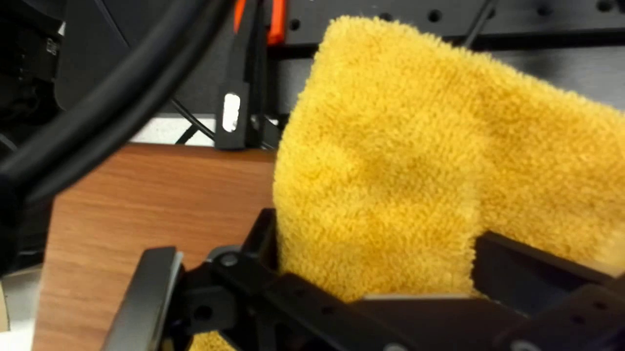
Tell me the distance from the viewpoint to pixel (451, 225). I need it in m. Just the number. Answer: 0.121
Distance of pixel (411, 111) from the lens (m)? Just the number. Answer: 0.122
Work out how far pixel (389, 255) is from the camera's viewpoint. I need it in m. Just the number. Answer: 0.106
